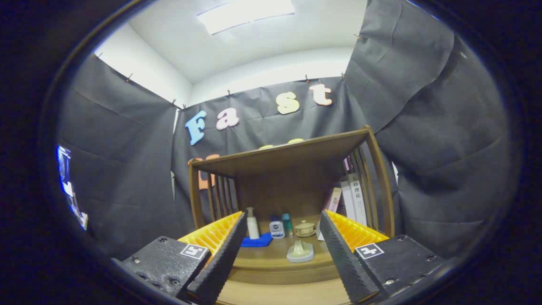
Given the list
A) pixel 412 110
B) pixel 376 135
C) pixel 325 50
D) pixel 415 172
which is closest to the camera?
pixel 412 110

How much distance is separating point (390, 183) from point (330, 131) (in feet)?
2.197

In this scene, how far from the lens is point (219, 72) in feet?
7.793

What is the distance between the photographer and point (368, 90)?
896 millimetres

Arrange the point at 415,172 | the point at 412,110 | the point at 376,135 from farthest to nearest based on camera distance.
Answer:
the point at 376,135, the point at 415,172, the point at 412,110

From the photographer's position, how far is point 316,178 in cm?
66.5

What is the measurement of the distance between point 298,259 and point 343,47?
330.4 cm

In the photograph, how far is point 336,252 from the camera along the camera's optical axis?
81 mm

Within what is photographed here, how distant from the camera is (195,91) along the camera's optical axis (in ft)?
7.346

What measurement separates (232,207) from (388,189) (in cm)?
57.4

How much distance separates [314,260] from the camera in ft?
1.021

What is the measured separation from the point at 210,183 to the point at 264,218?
0.324 metres

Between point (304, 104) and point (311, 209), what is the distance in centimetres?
103.9

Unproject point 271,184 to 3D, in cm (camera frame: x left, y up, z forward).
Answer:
(-0.2, -17.2, 69.8)

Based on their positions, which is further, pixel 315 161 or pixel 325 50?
pixel 325 50

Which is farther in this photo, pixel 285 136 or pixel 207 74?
pixel 207 74

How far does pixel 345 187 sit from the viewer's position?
47.9cm

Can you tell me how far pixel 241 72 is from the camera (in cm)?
210.2

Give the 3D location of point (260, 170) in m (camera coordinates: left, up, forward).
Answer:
(0.042, -0.085, 0.609)

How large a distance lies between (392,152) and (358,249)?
1060 mm

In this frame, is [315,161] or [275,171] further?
[275,171]

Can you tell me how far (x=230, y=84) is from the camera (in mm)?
2009

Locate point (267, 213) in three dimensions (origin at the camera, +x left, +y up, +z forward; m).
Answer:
(0.020, -0.324, 0.655)
